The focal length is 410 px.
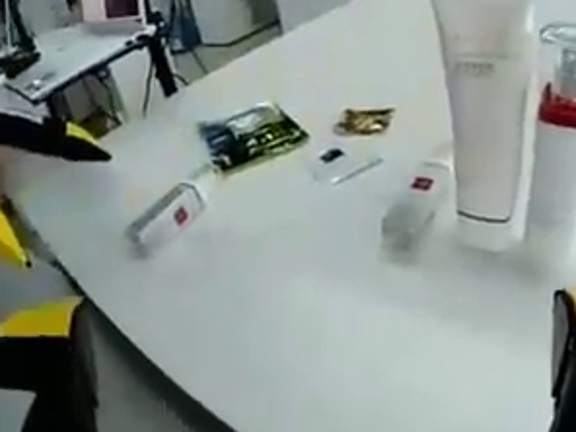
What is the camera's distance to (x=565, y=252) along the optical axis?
0.23 metres

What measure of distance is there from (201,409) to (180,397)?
0.02 m

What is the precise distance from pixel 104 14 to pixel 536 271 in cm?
87.9

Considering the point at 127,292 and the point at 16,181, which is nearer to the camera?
the point at 127,292

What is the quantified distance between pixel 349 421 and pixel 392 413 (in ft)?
0.08

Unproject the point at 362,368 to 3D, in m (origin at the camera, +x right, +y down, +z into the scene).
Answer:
(0.044, 0.099, 0.244)

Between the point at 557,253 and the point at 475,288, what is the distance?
62 mm

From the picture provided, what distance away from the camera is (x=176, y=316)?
0.32 metres

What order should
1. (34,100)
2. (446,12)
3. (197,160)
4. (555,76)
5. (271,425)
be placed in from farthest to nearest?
1. (34,100)
2. (197,160)
3. (271,425)
4. (446,12)
5. (555,76)

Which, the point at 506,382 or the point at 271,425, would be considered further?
the point at 271,425

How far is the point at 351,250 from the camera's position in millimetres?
329

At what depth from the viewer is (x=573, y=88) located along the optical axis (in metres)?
0.17

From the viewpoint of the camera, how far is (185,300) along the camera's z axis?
0.33 m

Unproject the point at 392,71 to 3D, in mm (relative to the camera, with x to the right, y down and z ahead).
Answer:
(160, -220, 586)

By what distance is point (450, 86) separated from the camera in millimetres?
225

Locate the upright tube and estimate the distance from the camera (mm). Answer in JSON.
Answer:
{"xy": [487, 111], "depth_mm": 217}

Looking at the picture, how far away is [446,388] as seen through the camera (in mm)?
216

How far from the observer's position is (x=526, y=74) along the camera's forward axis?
0.19m
